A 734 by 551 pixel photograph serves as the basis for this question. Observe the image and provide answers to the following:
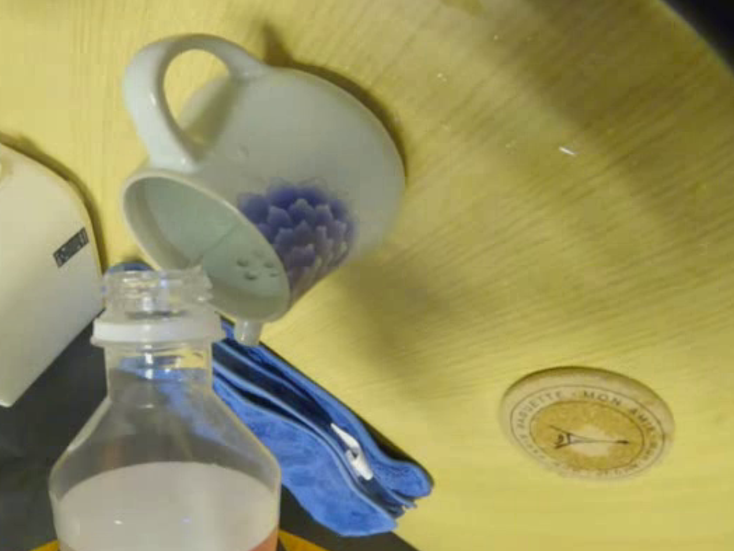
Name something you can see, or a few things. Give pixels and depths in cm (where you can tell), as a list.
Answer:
- lidless teapot [262, 175]: 11.5 cm
- table [593, 192]
- coaster [586, 422]
- water bottle [170, 540]

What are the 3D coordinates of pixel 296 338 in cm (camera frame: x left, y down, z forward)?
(4.8, 4.8, 29.8)

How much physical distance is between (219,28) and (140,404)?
158mm

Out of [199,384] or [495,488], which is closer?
[199,384]

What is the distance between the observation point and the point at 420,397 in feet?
0.929

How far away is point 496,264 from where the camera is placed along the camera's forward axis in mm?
193

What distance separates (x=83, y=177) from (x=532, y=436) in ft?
1.129

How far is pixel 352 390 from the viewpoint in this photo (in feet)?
1.017

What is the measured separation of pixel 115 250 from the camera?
0.313 meters

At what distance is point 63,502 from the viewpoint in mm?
70

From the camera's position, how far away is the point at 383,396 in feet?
0.984

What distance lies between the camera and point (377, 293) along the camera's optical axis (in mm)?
237

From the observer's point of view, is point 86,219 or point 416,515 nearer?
point 86,219

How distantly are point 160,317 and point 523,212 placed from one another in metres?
0.140

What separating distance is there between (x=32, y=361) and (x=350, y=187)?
30.3 cm

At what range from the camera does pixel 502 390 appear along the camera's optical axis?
0.790 feet

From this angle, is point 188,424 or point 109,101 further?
point 109,101

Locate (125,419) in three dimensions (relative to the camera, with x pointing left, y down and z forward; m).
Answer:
(0.051, 0.036, 0.082)
